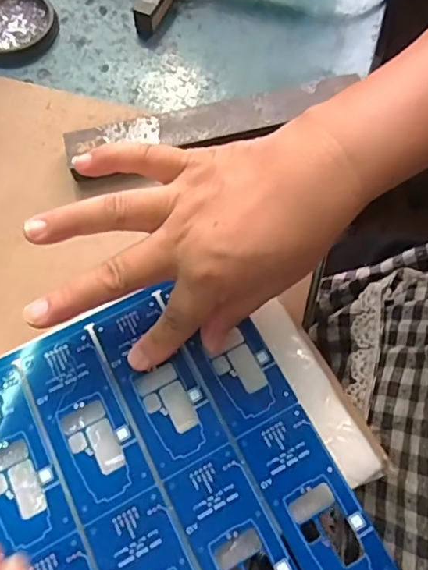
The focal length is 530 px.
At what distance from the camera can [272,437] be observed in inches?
10.99

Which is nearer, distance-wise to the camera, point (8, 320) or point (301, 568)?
point (301, 568)

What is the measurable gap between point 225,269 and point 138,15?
254 mm

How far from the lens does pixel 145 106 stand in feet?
1.25

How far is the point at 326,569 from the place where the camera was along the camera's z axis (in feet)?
0.85

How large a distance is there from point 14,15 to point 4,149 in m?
0.12

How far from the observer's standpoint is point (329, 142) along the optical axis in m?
0.24

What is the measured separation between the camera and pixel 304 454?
27.5 cm

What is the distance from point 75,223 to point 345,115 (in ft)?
0.45

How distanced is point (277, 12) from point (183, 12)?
76mm

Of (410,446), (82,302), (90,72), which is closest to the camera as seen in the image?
(82,302)

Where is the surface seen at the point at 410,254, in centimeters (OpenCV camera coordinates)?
(14.3, -2.4, 38.3)

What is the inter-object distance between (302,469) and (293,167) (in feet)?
0.49

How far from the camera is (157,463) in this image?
0.28m

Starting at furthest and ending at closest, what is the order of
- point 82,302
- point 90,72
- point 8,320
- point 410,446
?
point 90,72 > point 8,320 > point 410,446 > point 82,302

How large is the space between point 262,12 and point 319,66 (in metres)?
0.07

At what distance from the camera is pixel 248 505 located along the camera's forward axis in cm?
26.9

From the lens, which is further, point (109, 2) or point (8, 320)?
point (109, 2)

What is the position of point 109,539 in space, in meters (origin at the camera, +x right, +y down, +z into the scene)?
(-0.049, 0.119, 0.265)

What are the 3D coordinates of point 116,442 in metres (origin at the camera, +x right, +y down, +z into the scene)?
(-0.049, 0.078, 0.280)

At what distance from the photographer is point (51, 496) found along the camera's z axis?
0.889 ft

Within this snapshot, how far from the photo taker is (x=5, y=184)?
355 mm

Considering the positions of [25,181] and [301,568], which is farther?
[25,181]
